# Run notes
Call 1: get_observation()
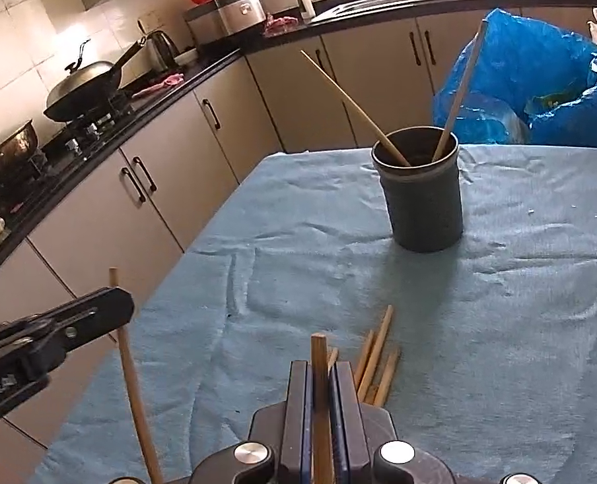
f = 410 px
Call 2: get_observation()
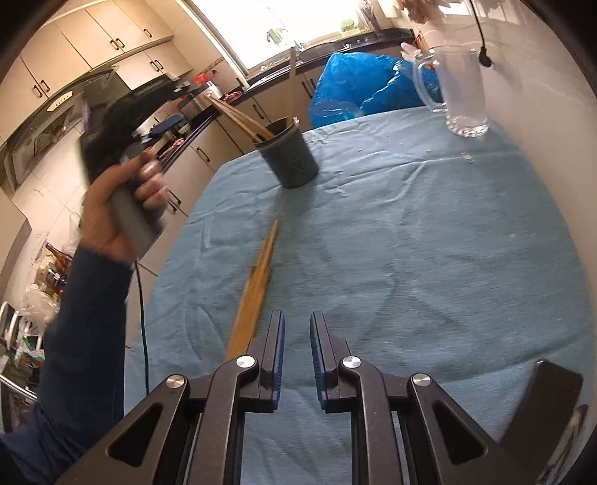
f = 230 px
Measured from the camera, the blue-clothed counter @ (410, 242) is 22 centimeters away.
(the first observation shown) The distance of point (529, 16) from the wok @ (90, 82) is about 143 centimeters.
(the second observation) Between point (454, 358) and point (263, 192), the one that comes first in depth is point (454, 358).
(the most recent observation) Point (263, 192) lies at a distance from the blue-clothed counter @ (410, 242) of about 28 centimeters.
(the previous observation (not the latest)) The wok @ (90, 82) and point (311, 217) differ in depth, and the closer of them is point (311, 217).
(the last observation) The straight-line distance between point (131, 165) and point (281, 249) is 21 centimeters.
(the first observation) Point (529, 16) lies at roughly 101 centimeters from the camera.
